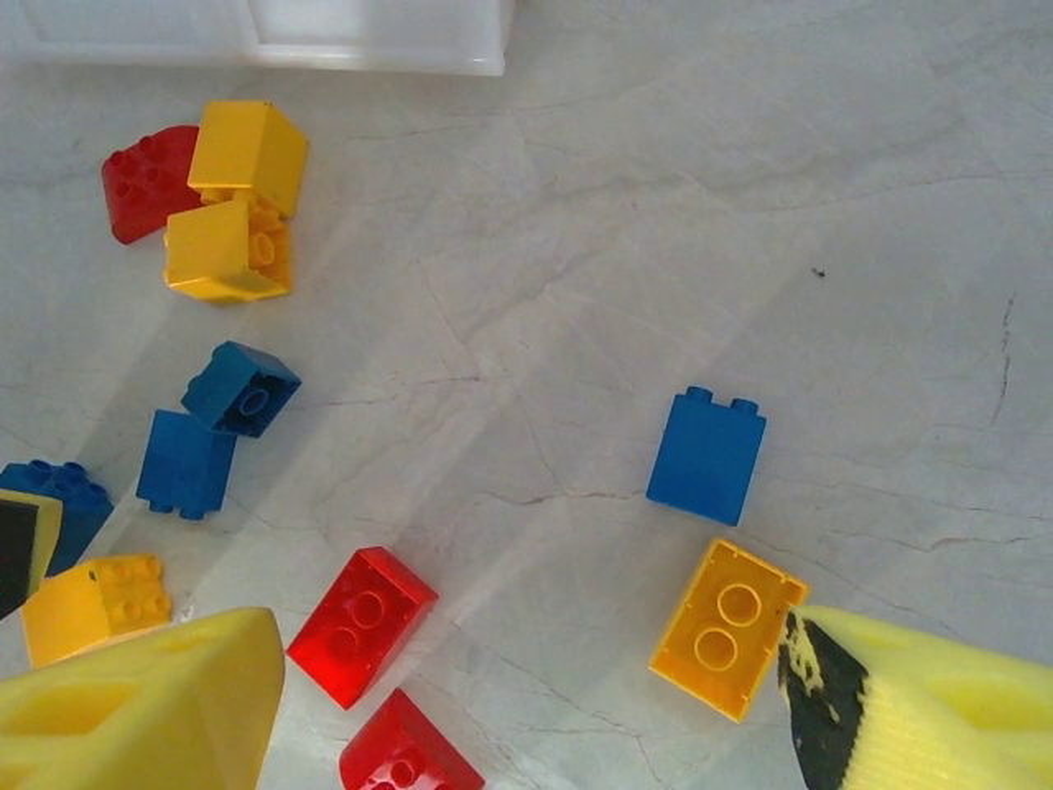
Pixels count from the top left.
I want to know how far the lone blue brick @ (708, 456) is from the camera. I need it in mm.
approximately 220 mm

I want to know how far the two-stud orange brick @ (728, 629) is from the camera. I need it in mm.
approximately 206 mm

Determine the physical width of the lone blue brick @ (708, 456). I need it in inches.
approximately 1.2 in

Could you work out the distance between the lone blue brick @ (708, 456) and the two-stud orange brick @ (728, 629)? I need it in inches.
approximately 2.2 in

